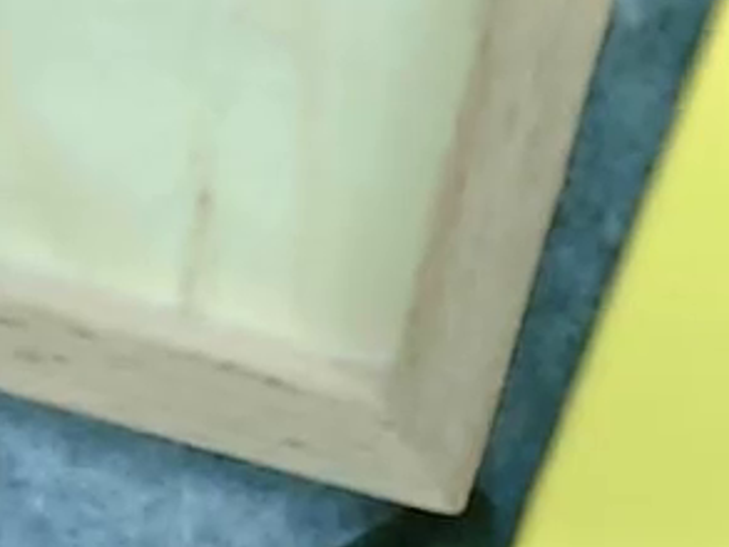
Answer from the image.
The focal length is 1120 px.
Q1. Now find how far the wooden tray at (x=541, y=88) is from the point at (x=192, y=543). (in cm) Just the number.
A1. 6.0

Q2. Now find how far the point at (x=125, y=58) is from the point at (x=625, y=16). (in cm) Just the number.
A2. 4.1

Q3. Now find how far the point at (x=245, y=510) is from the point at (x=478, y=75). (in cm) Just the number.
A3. 5.1

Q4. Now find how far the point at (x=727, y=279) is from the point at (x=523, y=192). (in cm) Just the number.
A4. 1.9

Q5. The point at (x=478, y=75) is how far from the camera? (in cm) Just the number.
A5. 9.2

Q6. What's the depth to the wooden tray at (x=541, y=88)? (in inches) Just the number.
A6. 3.6

